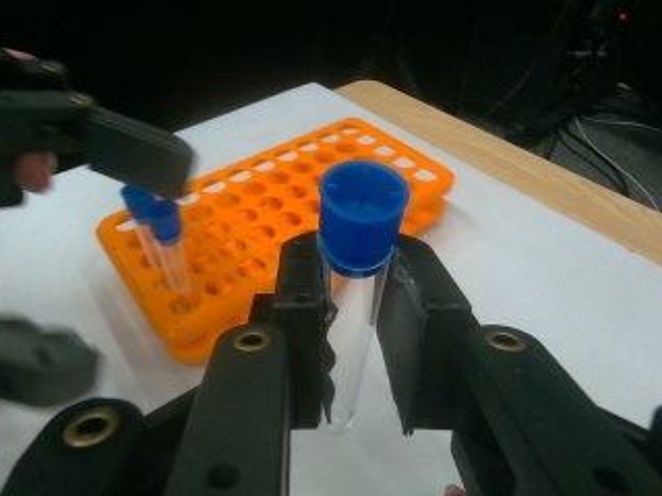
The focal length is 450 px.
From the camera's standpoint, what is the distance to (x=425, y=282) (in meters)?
0.083

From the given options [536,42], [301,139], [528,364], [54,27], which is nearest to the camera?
[528,364]

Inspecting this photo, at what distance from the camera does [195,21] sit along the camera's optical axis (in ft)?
3.458

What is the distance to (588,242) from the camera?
0.365 metres

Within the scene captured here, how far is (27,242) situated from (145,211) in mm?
220

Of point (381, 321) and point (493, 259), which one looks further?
point (493, 259)

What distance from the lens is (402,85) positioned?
1.544 m

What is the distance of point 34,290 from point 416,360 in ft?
1.116

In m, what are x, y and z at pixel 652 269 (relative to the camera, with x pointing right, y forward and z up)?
(0.239, 0.345, -0.016)

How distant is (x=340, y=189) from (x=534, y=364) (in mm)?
40

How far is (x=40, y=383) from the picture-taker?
9.7 cm

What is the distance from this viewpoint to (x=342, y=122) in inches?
15.93

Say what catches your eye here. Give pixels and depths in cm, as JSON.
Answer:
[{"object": "orange plastic tube rack", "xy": [284, 218], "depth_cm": 31.5}, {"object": "blue cap", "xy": [356, 271], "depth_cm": 8.1}]

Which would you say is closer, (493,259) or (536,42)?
(493,259)

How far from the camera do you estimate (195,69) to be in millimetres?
1106

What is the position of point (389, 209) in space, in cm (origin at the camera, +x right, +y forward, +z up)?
(1.0, 7.5, 0.6)

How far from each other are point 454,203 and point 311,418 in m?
0.342

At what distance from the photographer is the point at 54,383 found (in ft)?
0.321
